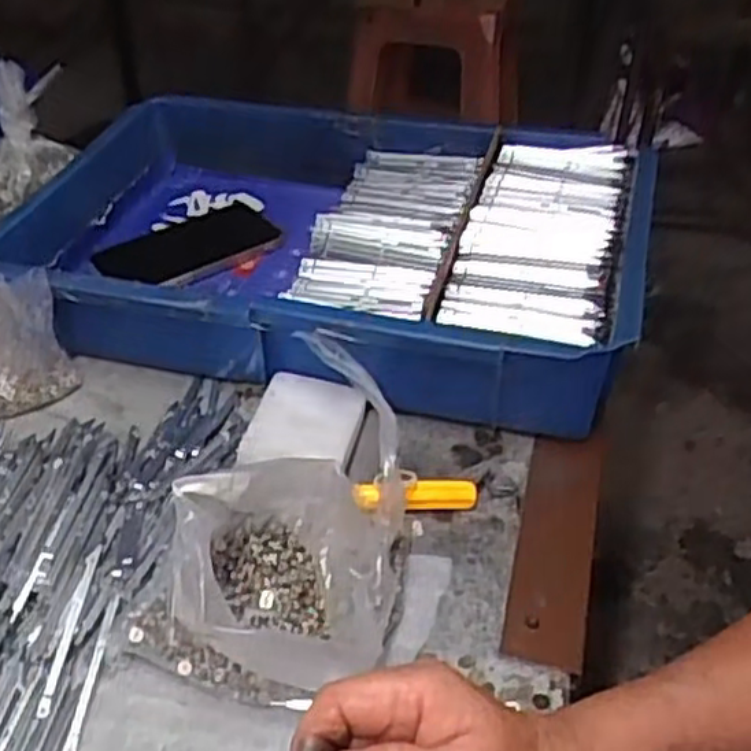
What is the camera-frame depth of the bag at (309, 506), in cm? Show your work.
Edge pixels: (304, 332), (294, 688)
Physical size parallel to the image plane ≈ 18.6 cm
Size in the image = √((304 − 294)² + (688 − 332)²) = 356 px
Focal length ≈ 900 px
Depth = focal length × physical size ÷ size in the image = 900 × 18.6 ÷ 356 = 47.0 cm
